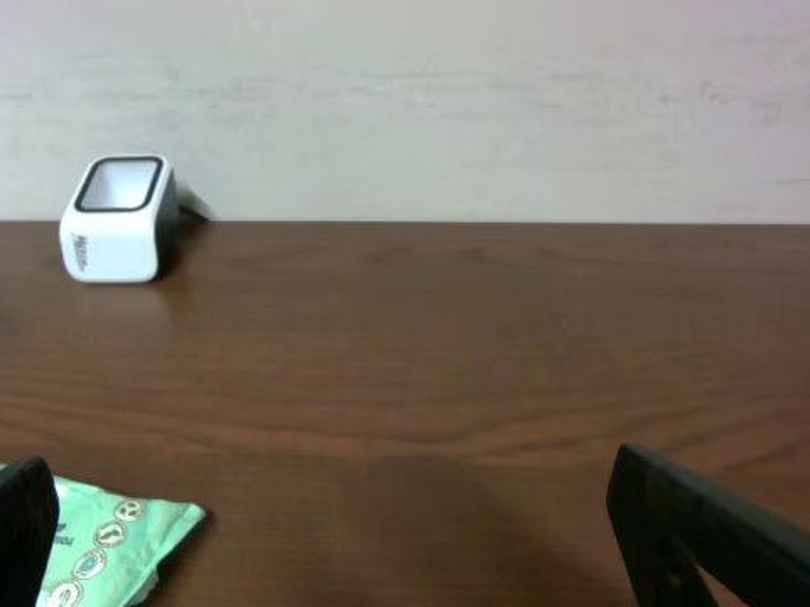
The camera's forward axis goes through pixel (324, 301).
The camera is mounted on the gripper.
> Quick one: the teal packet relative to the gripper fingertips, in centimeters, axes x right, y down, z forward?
(-9.4, 7.2, 15.6)
